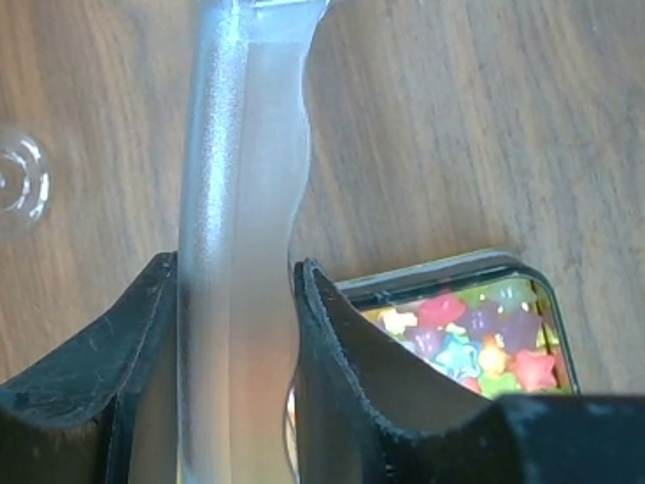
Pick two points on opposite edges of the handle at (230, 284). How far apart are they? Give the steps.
Real size ≈ 1.9 cm
Edge pixels: (181, 282), (289, 288)
Size in pixels = √((289 − 181)² + (288 − 282)²) = 108 px
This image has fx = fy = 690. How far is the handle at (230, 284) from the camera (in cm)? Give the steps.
Distance from the camera = focal length × real size ÷ size in pixels = 690 × 1.9 ÷ 108 = 12.1 cm
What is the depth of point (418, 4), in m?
0.309
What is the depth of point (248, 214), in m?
0.122
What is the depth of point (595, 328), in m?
0.298
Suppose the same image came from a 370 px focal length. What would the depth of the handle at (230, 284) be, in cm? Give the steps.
Distance from the camera = focal length × real size ÷ size in pixels = 370 × 1.9 ÷ 108 = 6.5 cm
